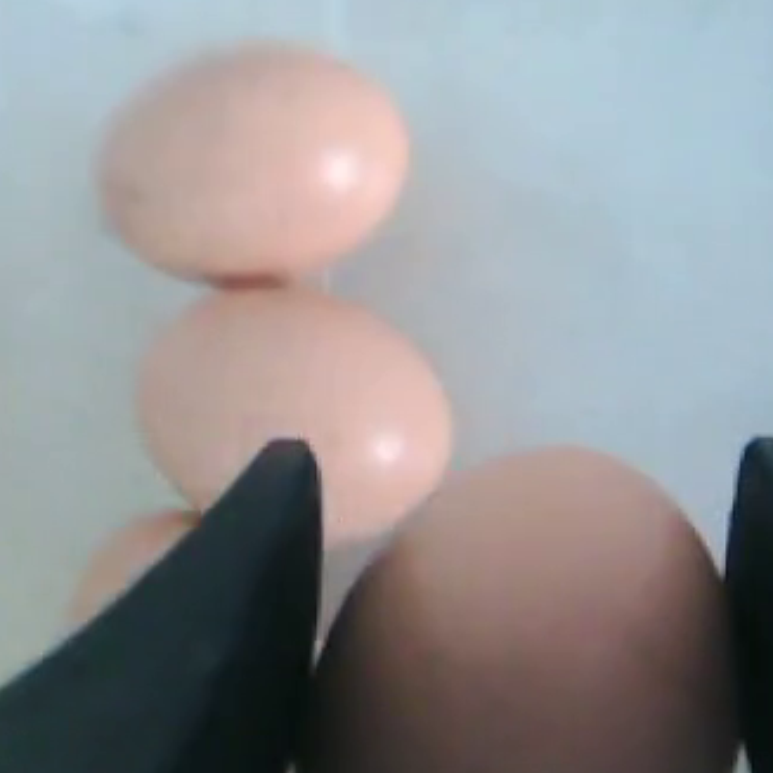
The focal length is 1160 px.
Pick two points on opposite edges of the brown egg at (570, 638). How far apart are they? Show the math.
Actual span ≈ 3.5 cm
Endpoints: (329, 638), (729, 638)
Apparent span = 729 − 329 = 400 px
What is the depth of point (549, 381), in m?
0.239
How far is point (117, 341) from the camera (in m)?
0.265
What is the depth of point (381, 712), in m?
0.094
